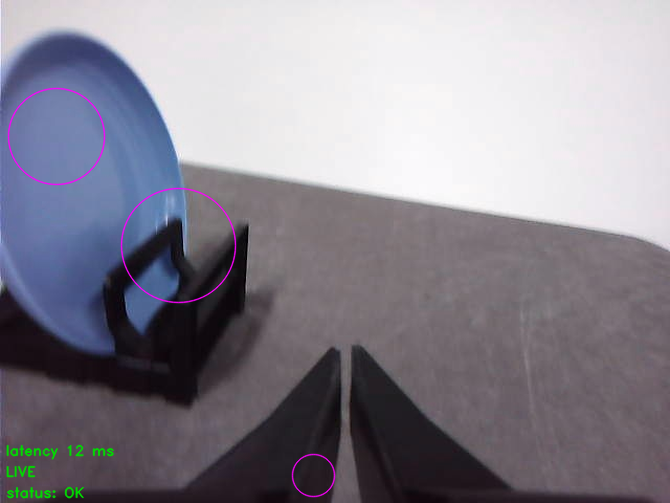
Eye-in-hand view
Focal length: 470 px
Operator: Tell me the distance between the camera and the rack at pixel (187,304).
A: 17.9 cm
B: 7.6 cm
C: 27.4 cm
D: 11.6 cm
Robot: C
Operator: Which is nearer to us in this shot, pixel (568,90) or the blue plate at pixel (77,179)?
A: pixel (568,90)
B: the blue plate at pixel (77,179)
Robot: B
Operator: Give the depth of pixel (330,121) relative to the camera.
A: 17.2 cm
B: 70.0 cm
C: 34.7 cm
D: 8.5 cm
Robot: B
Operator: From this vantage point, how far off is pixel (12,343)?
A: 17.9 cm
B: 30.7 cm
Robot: B
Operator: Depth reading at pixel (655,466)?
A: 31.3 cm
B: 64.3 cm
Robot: A
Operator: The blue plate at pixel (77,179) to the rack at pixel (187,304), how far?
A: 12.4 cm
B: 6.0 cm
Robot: A
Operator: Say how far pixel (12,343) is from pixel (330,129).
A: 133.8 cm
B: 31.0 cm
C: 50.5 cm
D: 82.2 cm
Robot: C
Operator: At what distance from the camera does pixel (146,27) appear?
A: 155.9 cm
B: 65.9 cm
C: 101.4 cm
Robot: B
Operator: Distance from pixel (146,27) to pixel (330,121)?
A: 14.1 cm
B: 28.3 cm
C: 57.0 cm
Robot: B
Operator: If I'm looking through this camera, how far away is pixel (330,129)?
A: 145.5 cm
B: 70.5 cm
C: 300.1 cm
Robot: B
